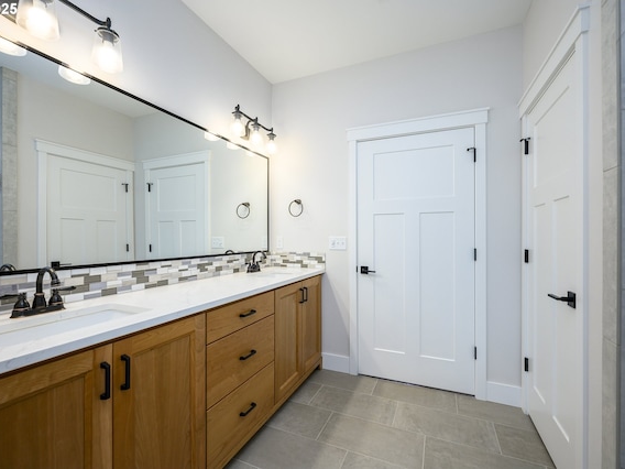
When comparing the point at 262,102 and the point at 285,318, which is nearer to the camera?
the point at 285,318

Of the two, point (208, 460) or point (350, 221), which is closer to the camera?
point (208, 460)

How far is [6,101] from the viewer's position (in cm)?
114

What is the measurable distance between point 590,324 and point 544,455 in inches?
38.5

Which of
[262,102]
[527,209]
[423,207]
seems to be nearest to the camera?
[527,209]

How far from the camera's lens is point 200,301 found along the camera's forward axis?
4.29ft

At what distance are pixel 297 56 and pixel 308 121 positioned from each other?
1.77 feet

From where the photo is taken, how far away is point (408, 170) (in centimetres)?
229

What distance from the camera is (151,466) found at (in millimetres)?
1051

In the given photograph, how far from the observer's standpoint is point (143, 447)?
103cm

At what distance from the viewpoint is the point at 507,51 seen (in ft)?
6.61

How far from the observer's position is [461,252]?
214 centimetres

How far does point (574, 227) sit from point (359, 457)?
159 centimetres

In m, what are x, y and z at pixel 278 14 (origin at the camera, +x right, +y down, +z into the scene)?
(-0.24, -1.57, 1.98)

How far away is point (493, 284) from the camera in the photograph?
2.04 meters

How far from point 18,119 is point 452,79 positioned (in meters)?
2.66

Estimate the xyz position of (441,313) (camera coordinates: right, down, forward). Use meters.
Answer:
(1.04, 0.63, 2.20)

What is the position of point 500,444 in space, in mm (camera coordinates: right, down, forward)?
(1109, 1236, 1601)

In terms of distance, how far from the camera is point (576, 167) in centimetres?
119

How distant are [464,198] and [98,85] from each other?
242 cm

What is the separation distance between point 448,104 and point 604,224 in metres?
1.56

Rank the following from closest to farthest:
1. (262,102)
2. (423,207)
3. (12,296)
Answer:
(12,296) → (423,207) → (262,102)

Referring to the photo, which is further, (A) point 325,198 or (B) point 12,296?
(A) point 325,198
